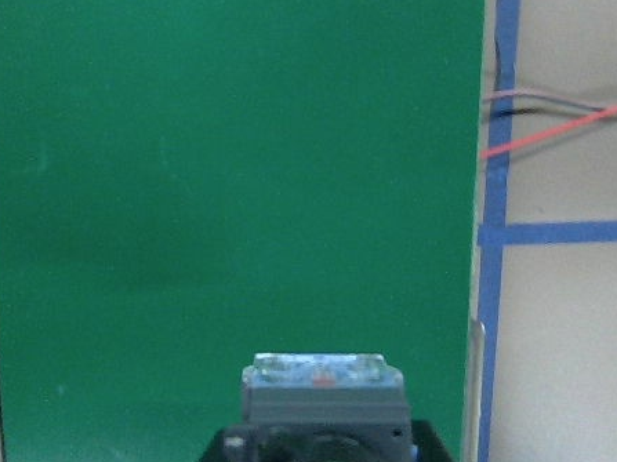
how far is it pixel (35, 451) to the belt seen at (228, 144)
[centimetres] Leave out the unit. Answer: 11.4
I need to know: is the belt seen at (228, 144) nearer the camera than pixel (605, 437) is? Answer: Yes
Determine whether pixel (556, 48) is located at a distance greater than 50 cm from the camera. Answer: No
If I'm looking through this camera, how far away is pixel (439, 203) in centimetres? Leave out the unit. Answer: 20.2
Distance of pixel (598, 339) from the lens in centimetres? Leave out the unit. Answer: 30.0
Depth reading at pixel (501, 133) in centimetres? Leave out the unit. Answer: 27.5
